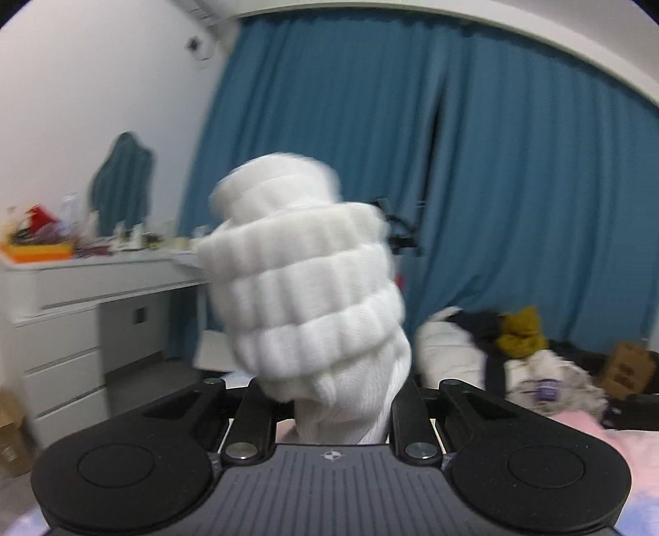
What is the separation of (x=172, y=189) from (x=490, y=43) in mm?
2155

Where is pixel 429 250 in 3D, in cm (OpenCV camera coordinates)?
(46.0, -18.0, 146.1)

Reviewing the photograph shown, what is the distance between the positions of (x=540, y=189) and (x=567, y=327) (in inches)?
28.06

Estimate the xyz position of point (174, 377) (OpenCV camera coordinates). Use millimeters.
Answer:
(-978, 545, 1640)

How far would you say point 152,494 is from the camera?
42 millimetres

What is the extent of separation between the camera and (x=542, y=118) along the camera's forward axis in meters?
1.153

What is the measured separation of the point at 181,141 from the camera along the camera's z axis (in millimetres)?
1662

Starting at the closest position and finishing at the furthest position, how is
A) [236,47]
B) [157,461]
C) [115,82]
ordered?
[157,461], [115,82], [236,47]

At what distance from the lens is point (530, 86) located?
3.759 feet

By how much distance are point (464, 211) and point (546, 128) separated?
69.1 cm

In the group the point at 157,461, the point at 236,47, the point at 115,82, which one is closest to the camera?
the point at 157,461

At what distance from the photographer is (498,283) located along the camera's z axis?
133.7 centimetres

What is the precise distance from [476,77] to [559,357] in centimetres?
145.3

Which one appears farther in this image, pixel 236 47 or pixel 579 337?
pixel 236 47

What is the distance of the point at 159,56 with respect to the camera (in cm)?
119.7

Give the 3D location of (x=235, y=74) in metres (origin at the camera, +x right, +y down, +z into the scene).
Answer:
(-0.698, -1.482, 1.699)

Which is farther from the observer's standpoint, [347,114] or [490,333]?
[347,114]

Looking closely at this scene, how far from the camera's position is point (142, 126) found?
1336 mm

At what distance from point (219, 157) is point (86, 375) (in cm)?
149.7

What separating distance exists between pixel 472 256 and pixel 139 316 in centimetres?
190.6

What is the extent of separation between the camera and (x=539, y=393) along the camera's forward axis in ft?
2.861

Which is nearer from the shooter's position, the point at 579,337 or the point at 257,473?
the point at 257,473

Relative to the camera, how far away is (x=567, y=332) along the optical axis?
1.241 m
